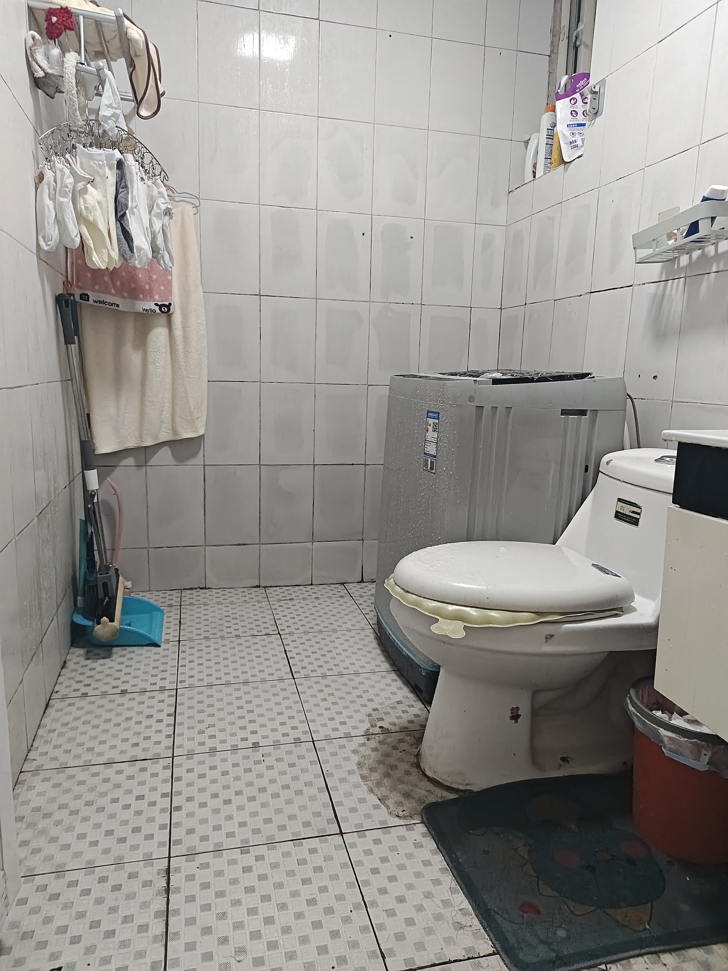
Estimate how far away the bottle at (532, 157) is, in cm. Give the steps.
Opposite edges: (533, 133), (529, 180)
Physical span ~ 17.1 cm
Span in the image = sqrt((533 - 529)**2 + (180 - 133)**2) = 47 px
Focal length ~ 640 px
Distance = focal length * physical span / span in the image = 640 * 17.1 / 47 = 232.9 cm
